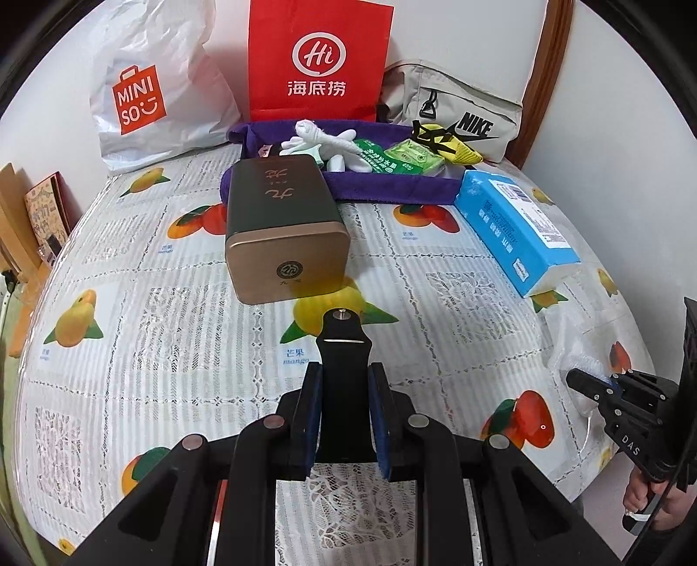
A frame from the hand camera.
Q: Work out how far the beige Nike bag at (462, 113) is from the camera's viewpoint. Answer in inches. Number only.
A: 15.2
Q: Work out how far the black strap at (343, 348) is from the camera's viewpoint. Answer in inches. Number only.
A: 5.0
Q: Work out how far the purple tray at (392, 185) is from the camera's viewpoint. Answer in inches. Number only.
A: 10.7
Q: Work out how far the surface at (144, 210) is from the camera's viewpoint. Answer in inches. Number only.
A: 9.6
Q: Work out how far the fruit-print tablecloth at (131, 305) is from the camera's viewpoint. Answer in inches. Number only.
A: 6.8
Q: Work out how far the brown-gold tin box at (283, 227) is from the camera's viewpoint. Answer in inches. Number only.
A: 6.2
